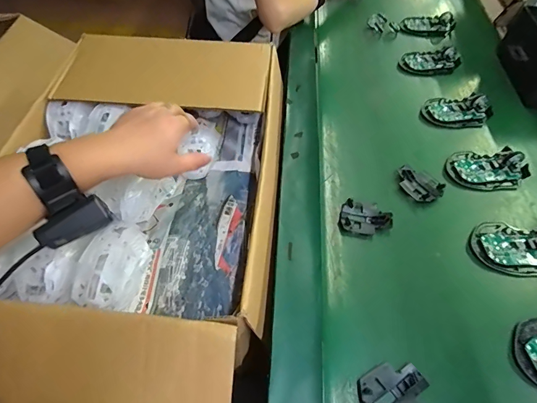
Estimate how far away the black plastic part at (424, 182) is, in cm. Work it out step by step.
Edges: (397, 170), (443, 193)
True size: about 7.3 cm
Size in pixels = sqrt((443 - 397)^2 + (193 - 170)^2) = 51 px
Focal length: about 360 px
Depth = focal length * true size / size in pixels = 360 * 7.3 / 51 = 51.5 cm
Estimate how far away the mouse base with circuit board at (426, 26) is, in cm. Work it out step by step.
Edges: (399, 30), (455, 22)
True size: about 12.3 cm
Size in pixels = sqrt((455 - 399)^2 + (30 - 22)^2) = 57 px
Depth = focal length * true size / size in pixels = 360 * 12.3 / 57 = 77.7 cm
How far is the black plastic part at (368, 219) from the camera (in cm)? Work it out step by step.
Edges: (339, 211), (390, 228)
True size: about 7.1 cm
Size in pixels = sqrt((390 - 339)^2 + (228 - 211)^2) = 54 px
Depth = focal length * true size / size in pixels = 360 * 7.1 / 54 = 47.3 cm
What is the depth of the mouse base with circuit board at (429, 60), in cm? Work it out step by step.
Edges: (397, 65), (460, 58)
True size: about 12.3 cm
Size in pixels = sqrt((460 - 397)^2 + (65 - 58)^2) = 63 px
Depth = focal length * true size / size in pixels = 360 * 12.3 / 63 = 70.3 cm
